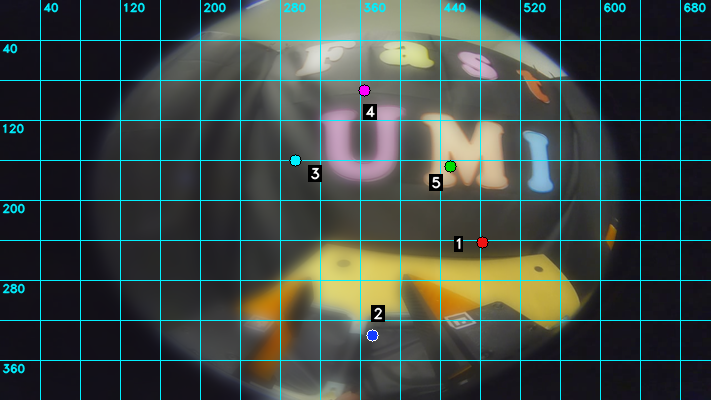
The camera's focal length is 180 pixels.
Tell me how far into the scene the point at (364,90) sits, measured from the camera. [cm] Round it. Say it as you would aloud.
fifty-six centimetres
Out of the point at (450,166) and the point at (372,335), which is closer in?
the point at (372,335)
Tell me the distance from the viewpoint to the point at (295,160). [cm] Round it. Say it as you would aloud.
seventy-two centimetres
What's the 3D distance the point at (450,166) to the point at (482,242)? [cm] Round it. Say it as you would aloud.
thirty-seven centimetres
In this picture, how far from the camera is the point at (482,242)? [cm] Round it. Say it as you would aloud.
fifty-six centimetres
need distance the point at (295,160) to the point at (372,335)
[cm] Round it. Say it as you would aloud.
seventy-five centimetres
